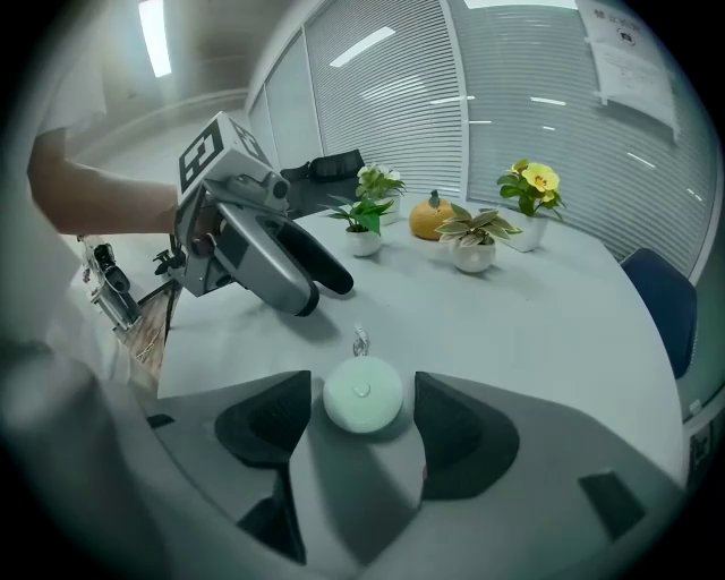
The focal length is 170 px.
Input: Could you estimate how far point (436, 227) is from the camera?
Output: 28.2 centimeters
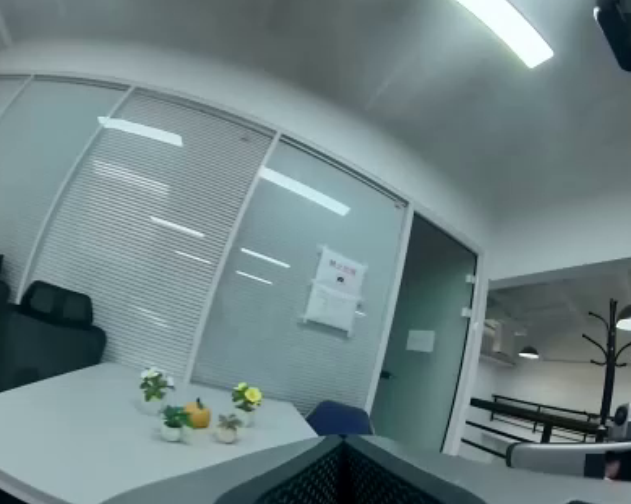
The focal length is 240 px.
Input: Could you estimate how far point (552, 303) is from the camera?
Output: 219.6 centimeters
